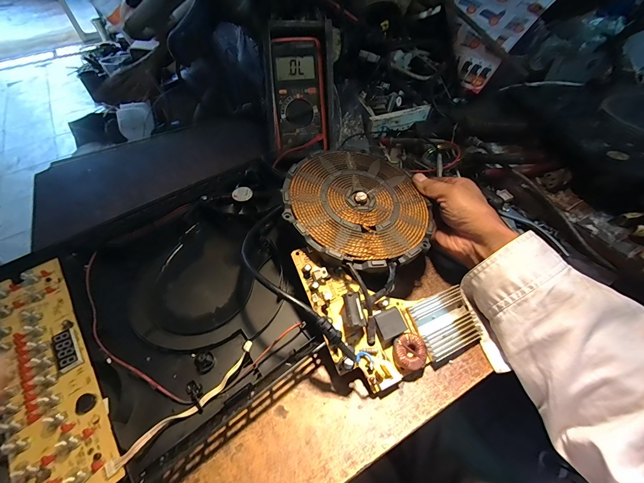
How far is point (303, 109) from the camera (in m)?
0.459
